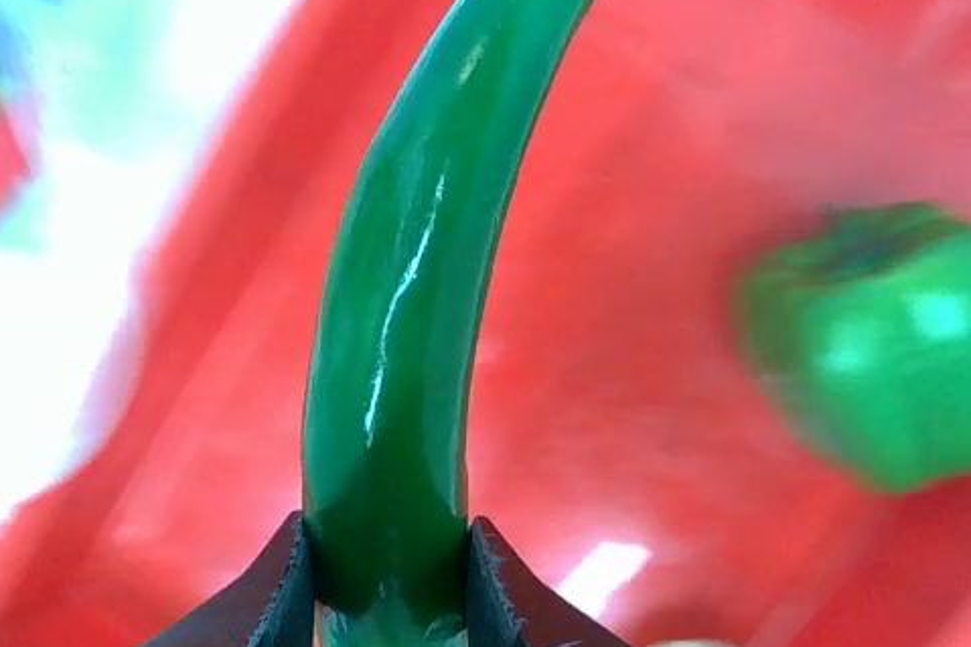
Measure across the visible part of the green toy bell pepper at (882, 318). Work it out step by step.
Physical size ≈ 10.7 cm
Opposite edges: (873, 208), (898, 491)
Size in the image = sqrt((898 - 873)^2 + (491 - 208)^2) = 284 px
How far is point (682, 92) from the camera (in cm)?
31.1
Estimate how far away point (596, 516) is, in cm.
32.9
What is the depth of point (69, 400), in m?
0.358
